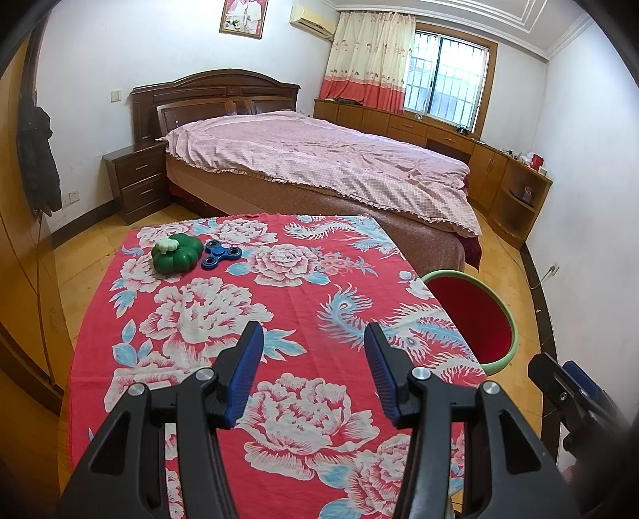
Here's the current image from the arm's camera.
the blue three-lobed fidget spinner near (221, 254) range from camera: 387 mm
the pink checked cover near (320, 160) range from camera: 1066 mm
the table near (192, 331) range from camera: 273 mm
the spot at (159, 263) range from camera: 331 mm
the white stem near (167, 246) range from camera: 334 mm
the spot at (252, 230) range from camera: 468 mm
